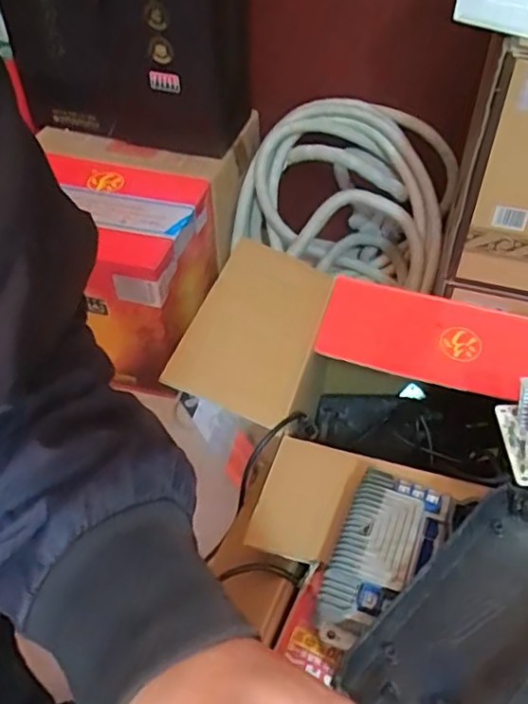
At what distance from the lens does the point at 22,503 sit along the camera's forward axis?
28.8cm

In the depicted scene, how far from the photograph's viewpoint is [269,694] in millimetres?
223

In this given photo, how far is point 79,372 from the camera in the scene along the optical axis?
32.8 centimetres

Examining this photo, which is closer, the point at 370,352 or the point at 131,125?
the point at 370,352

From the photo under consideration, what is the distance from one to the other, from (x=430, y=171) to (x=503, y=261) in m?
0.383

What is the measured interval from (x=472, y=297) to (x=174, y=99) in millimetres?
573

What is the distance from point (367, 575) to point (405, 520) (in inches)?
2.50

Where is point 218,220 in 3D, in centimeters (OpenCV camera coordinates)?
(-7.9, -23.9, 110.5)

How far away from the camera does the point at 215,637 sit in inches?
9.45

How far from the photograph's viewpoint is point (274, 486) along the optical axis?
676mm

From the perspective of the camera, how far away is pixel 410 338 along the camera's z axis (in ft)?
2.624

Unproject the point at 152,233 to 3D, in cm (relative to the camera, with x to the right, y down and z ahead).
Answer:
(-16.1, -17.6, 91.3)

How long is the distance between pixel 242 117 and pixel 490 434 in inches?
25.36

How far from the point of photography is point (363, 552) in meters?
0.523

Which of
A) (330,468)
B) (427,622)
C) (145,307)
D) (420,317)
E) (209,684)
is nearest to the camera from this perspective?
(209,684)

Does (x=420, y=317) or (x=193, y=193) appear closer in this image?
(x=420, y=317)

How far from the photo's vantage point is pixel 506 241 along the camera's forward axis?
75.3cm

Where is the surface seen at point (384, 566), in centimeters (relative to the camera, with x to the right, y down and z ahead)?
(10.1, 17.6, 51.2)

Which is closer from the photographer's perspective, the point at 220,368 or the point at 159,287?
the point at 220,368

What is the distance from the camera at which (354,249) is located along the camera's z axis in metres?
1.252

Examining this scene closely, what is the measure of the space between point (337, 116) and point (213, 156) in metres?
0.233

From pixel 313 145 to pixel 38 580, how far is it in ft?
3.007

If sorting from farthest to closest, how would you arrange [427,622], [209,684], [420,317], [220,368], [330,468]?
[420,317] > [220,368] > [330,468] > [427,622] > [209,684]
